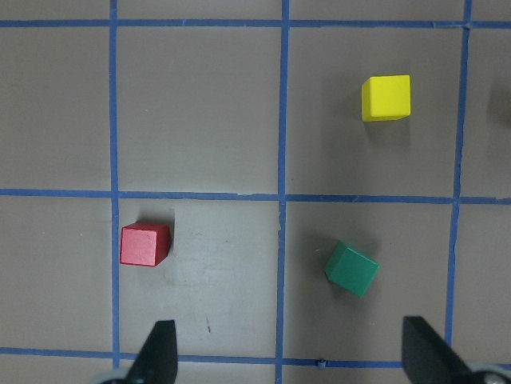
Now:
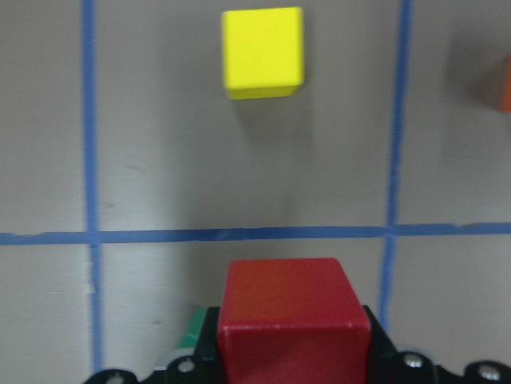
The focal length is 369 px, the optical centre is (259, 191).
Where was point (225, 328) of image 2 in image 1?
moved
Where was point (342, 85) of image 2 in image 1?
[428, 114]
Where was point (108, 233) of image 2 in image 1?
[290, 195]
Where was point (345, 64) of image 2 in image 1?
[430, 103]
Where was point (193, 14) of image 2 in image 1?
[347, 75]
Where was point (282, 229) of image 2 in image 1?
[390, 196]
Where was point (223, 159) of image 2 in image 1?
[359, 155]
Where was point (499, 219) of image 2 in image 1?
out of view
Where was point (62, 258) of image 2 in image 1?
[263, 209]
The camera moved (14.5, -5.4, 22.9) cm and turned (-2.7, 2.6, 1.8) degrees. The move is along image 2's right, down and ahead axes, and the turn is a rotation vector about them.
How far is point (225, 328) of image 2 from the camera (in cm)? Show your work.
Same point in image 1: it moved, so can't triangulate
Depth by eye ≈ 12.2 cm
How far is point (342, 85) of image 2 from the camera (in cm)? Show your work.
Same point in image 1: (428, 114)
Lens distortion: small
With the camera's turn undone = (428, 114) rotated by (2.7, -2.6, -1.8) degrees = (407, 92)
Parallax in x = 407 - 342 = 65 px
Pixels from centre = 407 - 259 = 148 px
Depth = (focal length · move right - pixels from centre · move ahead) / parallax = (369 · 14.5 - 148 · 22.9) / 65 = (5350.5 - 3389.2) / 65 = 1961.3 / 65 = 30.2 cm
